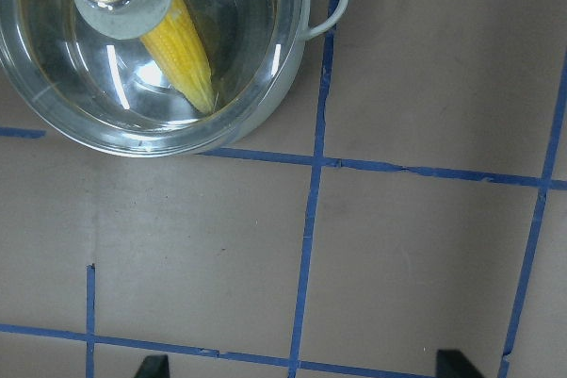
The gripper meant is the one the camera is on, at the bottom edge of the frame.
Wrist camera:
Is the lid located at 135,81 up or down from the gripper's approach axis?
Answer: up
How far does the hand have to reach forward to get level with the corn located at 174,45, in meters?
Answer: ~0.216 m
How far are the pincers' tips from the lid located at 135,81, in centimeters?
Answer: ~34.0 cm
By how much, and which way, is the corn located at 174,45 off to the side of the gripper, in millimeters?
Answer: 88 mm left
